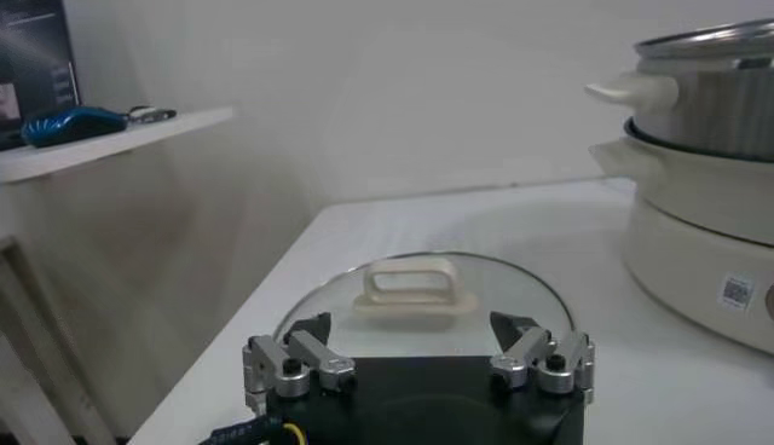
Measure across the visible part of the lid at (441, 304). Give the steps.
Actual size ≈ 28.1 cm
Opposite edges: (296, 307), (563, 302)
Apparent size = √((563 − 296)² + (307 − 302)²) = 267 px
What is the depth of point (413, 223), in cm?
62.3
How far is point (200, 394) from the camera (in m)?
0.34
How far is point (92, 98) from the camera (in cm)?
76.3
